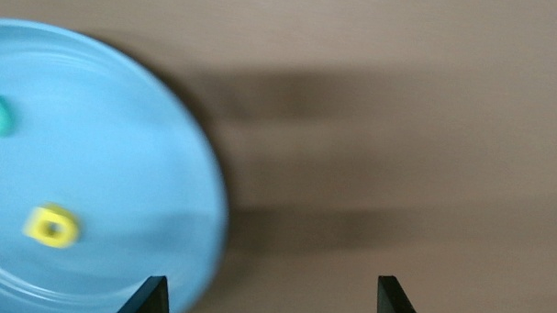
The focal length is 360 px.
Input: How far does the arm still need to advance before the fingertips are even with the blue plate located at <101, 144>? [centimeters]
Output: 4.6 cm
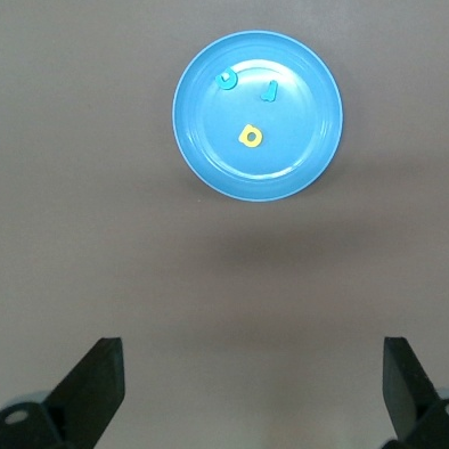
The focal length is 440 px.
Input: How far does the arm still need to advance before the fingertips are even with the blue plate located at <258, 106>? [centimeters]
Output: 37.6 cm
